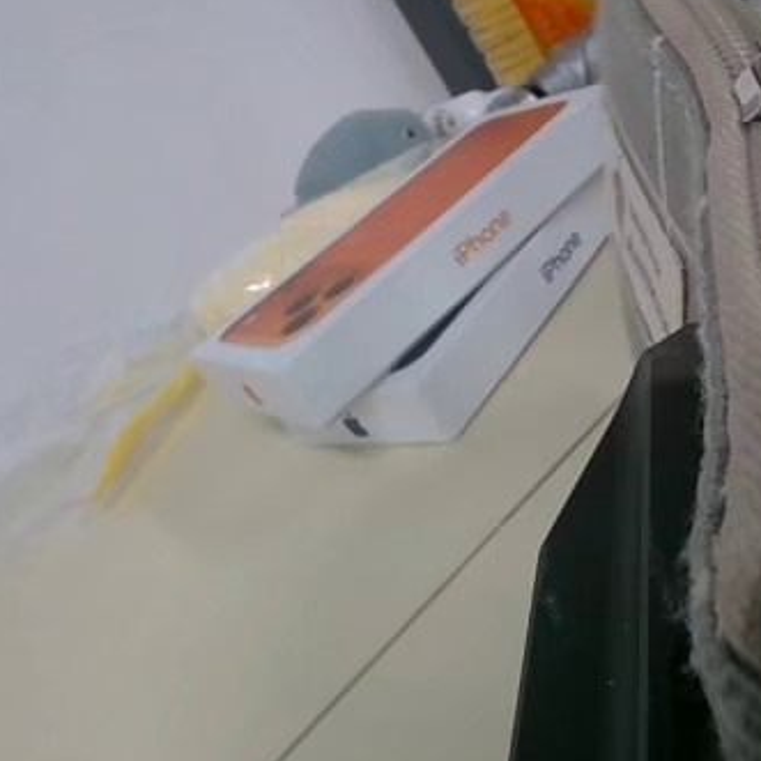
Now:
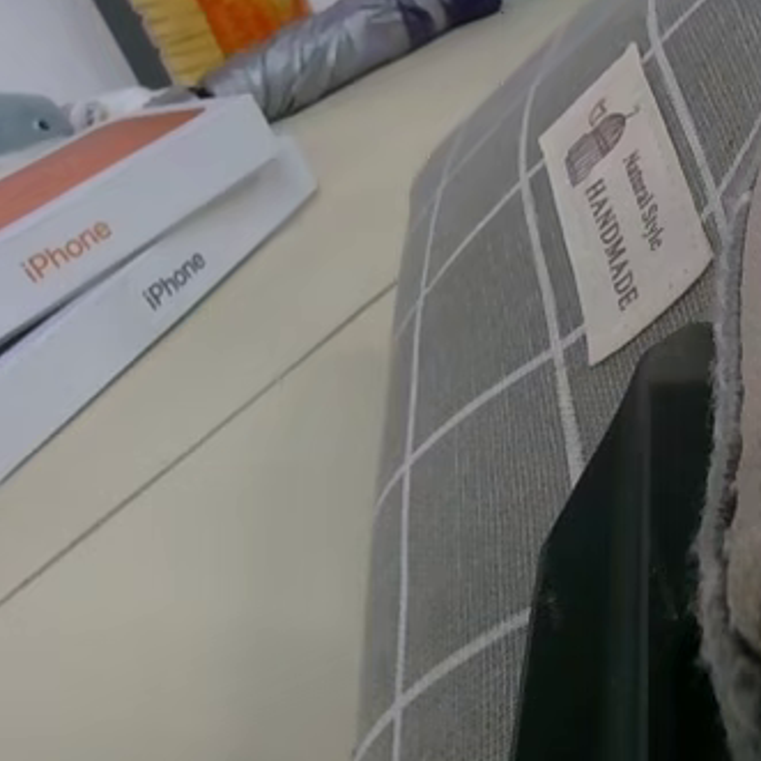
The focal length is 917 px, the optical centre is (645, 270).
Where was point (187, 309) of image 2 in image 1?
[572, 281]
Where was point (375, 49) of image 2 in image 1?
hidden
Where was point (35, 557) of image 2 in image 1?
[511, 491]
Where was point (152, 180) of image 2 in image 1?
[537, 170]
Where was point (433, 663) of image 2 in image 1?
out of view
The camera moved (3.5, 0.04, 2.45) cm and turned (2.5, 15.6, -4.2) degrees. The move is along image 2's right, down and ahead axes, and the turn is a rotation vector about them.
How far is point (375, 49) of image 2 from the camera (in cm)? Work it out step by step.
In image 1: hidden, so can't triangulate
Depth ≈ 55.8 cm
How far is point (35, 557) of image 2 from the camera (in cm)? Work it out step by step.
In image 1: (511, 491)
Lens distortion: too large to triangulate
Depth ≈ 22.7 cm
